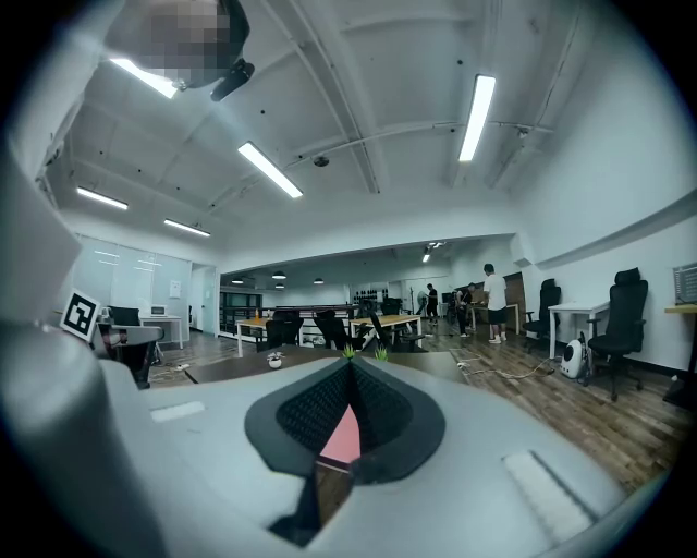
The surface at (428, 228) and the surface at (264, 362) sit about 3.05 m from each other.
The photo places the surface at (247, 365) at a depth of 0.74 m.
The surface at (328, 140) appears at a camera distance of 2.03 m.
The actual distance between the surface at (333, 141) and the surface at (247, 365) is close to 2.86 m.
